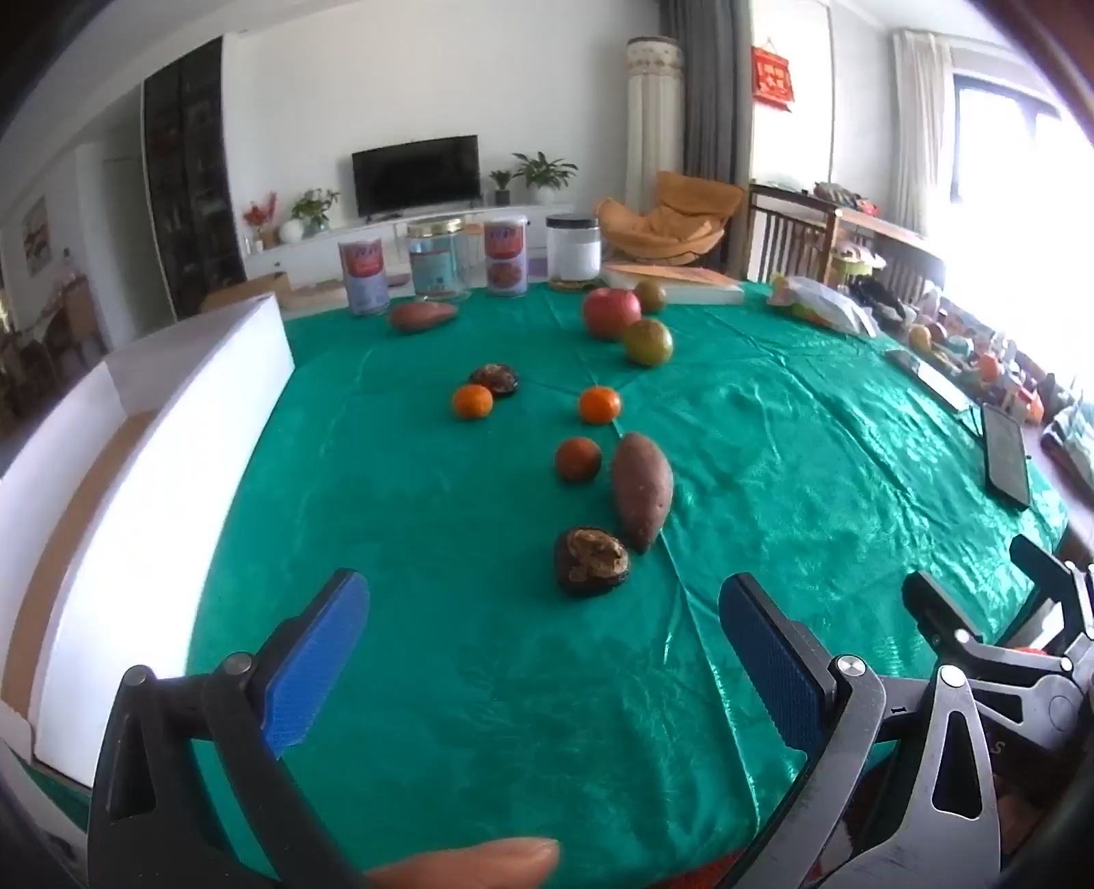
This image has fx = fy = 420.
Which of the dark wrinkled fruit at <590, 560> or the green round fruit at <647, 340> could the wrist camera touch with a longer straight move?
The green round fruit.
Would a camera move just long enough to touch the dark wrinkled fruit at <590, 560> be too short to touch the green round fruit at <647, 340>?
Yes.
